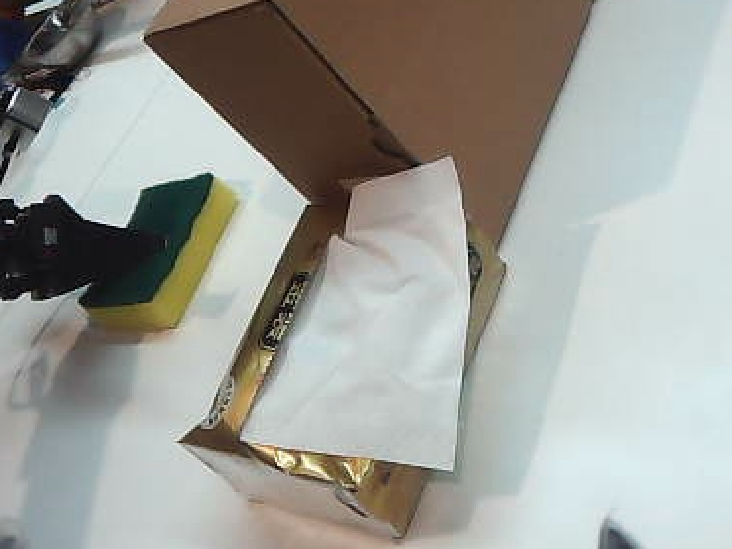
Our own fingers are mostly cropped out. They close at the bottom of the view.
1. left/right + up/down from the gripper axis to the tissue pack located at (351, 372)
1.5 cm to the left, 16.8 cm down.
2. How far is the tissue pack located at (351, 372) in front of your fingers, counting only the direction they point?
~20.5 cm.
